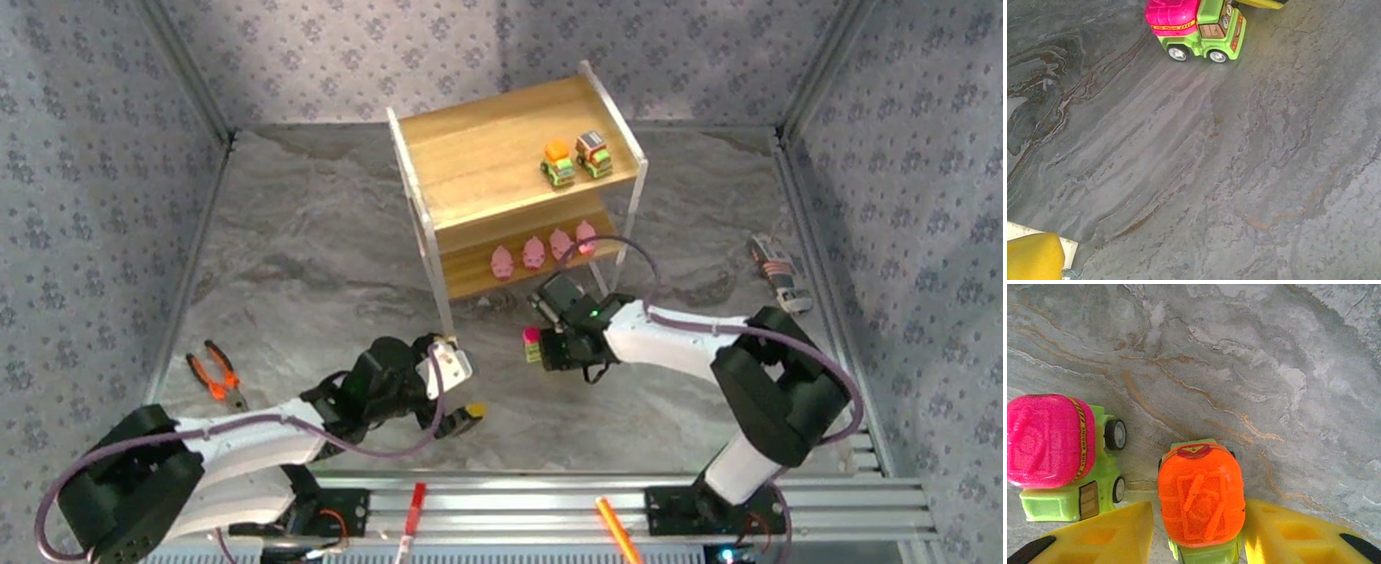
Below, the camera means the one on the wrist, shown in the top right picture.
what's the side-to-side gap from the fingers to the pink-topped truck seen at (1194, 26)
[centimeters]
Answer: 1.6 centimeters left.
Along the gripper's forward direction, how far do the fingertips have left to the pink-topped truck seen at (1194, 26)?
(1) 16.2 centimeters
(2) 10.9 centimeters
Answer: 2
